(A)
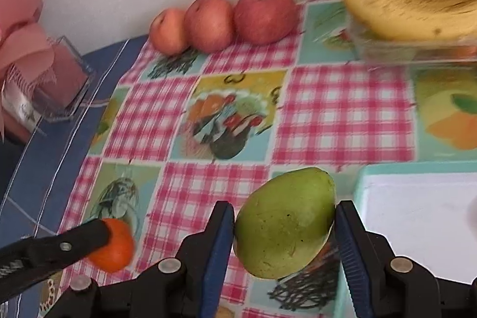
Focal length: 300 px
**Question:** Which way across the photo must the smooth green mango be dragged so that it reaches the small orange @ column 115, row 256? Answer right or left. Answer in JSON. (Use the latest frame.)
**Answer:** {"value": "left"}

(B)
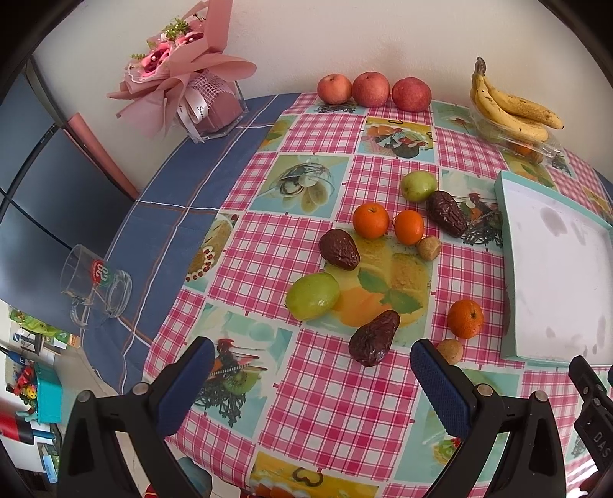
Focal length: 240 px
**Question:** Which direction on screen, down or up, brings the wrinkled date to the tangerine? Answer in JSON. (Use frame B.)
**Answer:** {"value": "up"}

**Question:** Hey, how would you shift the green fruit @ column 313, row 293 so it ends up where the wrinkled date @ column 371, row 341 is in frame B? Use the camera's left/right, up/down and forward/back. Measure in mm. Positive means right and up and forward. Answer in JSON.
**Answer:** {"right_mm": 45, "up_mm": -37, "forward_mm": -25}

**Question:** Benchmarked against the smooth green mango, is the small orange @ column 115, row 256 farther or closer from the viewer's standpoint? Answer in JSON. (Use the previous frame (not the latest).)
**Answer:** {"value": "farther"}

